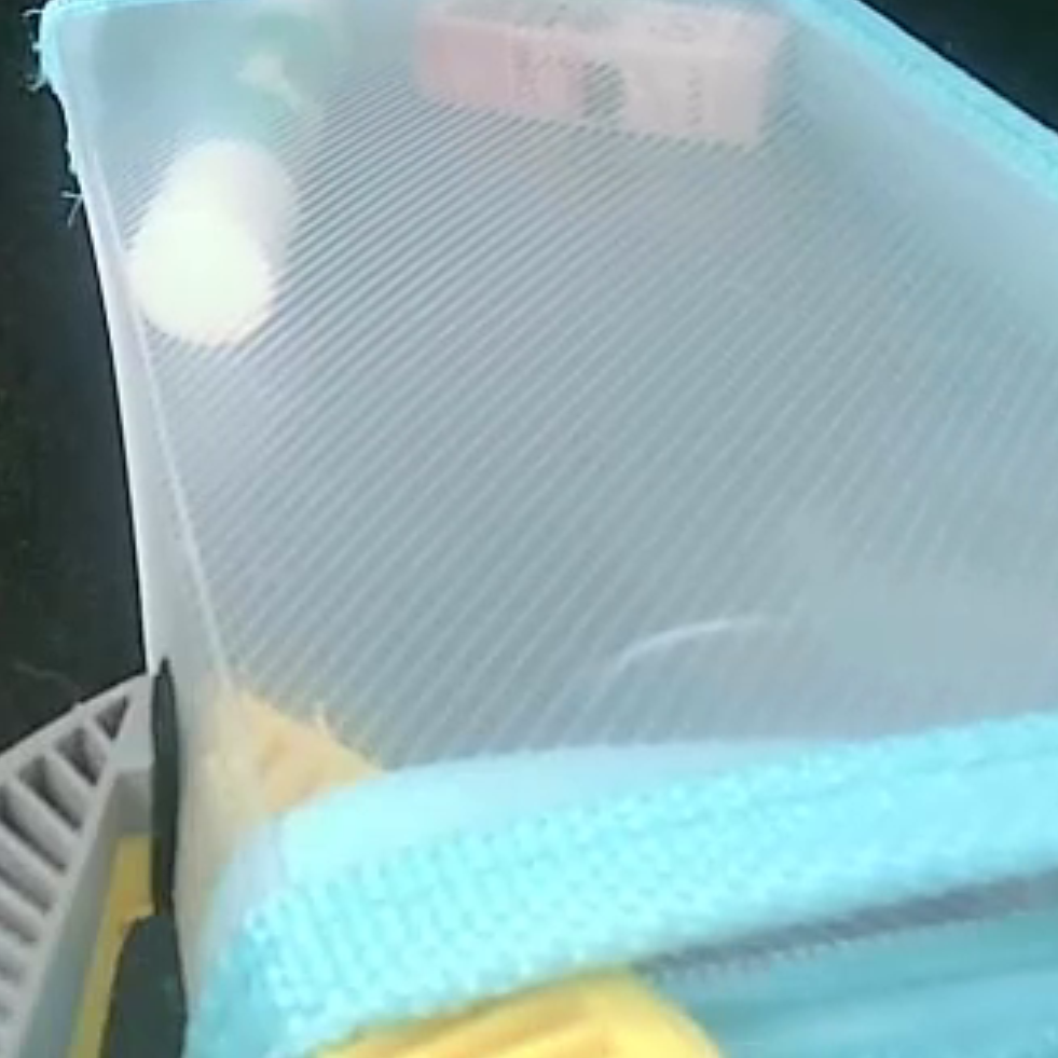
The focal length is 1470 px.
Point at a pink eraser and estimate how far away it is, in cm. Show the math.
Location: (590, 59)
Edges: (423, 28), (768, 83)
Apparent size = sqrt((768 - 423)**2 + (83 - 28)**2) = 349 px
Real size ~ 6.0 cm
Distance from the camera = focal length * real size / apparent size = 1470 * 6.0 / 349 = 25.3 cm
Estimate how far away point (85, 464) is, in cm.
27.4
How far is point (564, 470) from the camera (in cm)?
19.6
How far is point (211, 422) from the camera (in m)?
0.196
